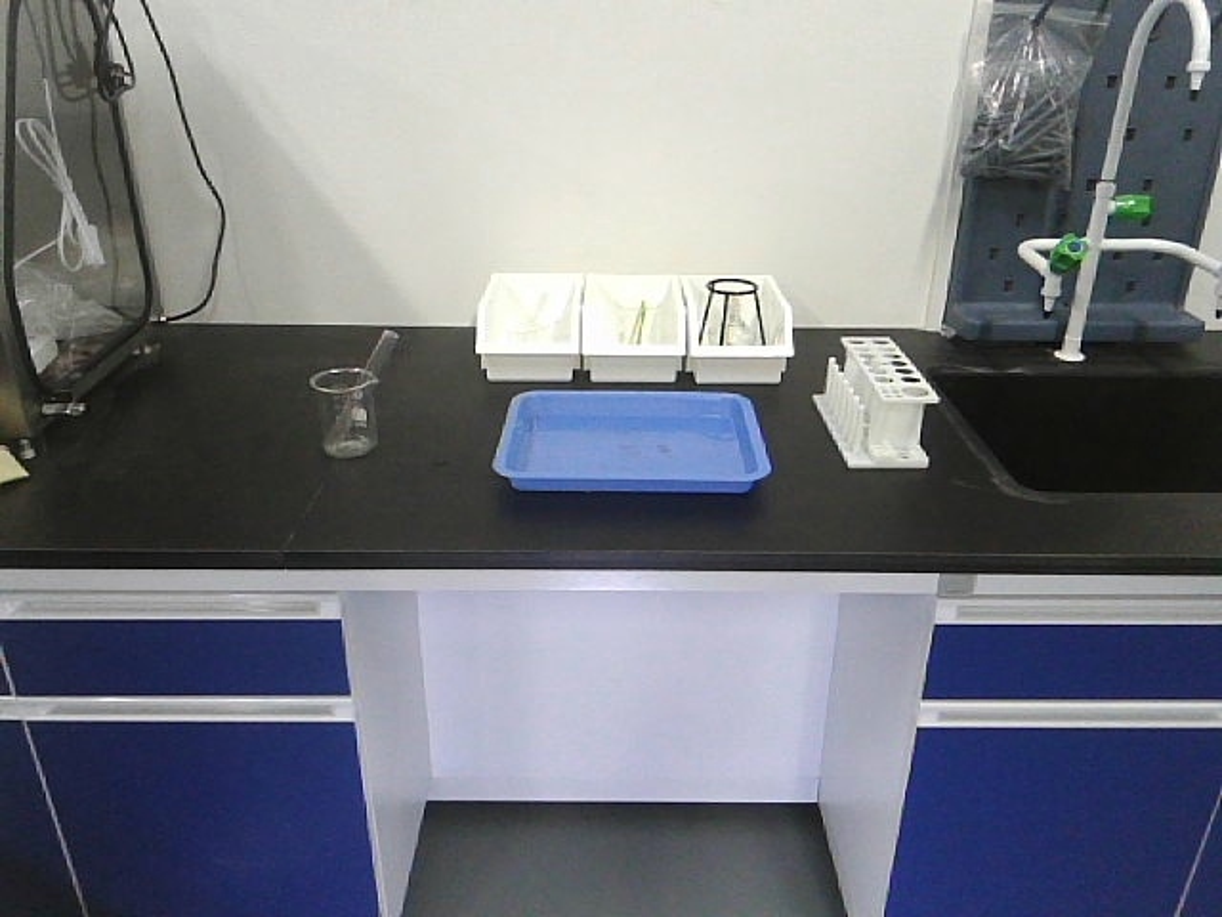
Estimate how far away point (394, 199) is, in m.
1.582
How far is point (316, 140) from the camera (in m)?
1.551
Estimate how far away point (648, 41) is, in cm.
148.2
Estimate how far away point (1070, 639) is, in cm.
106.9
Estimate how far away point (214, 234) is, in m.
1.632
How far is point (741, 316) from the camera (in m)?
1.534
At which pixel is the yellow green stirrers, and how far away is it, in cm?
(638, 329), 156.4 cm
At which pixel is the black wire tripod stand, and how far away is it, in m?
(728, 287), 1.562 m
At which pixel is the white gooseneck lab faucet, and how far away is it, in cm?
(1054, 258), 127.4 cm
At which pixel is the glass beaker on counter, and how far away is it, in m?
(348, 394), 1.201 m
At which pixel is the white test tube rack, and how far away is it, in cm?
(871, 405), 117.2 cm
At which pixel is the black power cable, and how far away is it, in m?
(212, 170), 1.580 m
